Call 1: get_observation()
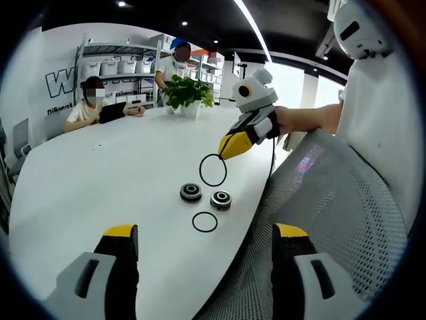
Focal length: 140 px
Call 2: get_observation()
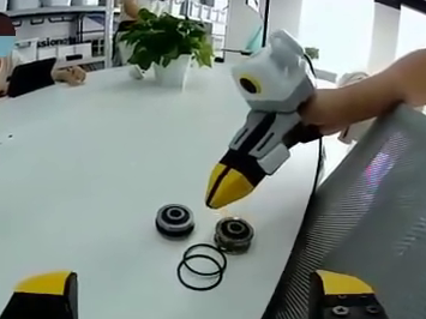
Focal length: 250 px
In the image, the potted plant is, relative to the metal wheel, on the left.
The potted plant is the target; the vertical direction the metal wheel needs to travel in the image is up.
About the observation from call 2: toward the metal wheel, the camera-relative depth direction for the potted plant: closer
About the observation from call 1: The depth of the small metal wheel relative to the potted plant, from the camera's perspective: closer.
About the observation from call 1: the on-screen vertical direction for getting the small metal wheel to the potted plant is up
